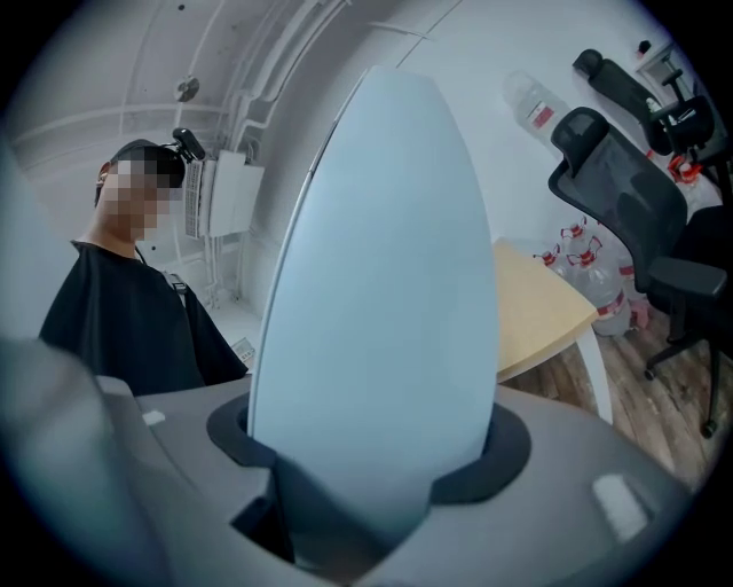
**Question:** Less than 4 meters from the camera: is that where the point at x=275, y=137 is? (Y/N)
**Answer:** Y

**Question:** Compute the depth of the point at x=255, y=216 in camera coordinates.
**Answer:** 2.28 meters

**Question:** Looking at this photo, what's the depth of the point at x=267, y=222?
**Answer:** 2.20 meters

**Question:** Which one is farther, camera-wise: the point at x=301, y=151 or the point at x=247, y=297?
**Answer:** The point at x=247, y=297

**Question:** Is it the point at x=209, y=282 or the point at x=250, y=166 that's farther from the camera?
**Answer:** The point at x=209, y=282

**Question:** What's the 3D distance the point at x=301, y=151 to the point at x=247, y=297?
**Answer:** 3.16 meters

